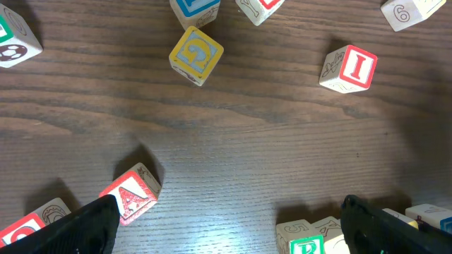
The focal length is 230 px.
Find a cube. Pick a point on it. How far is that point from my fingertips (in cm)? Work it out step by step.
Where the fingertips would meet: at (225, 208), depth ≈ 9.5 cm
Cube: at (131, 194), depth ≈ 16.1 cm
Forward = object depth − fingertip depth = 16.1 − 9.5 = 6.6 cm
Right of the fingertips ≈ -6.7 cm
Down from the fingertips ≈ 1.4 cm
Total distance = √(forward² + right² + down²) = √(6.6² + (-6.7)² + 1.4²) = 9.5 cm
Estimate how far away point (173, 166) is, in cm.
19.6
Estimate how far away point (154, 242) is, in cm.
19.5
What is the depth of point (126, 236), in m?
0.191
